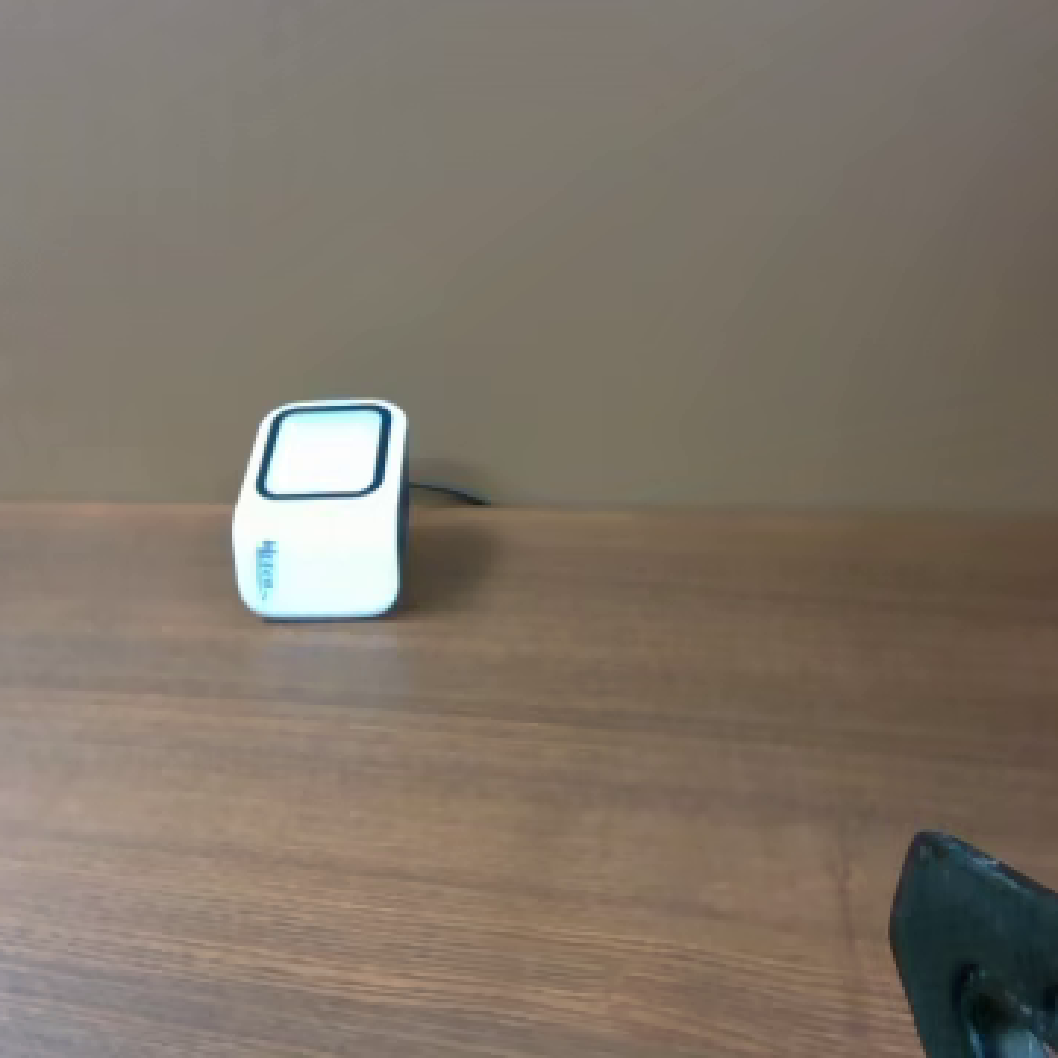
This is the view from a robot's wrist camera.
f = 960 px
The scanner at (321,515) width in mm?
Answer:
93mm
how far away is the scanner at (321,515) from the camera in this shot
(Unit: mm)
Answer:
507mm
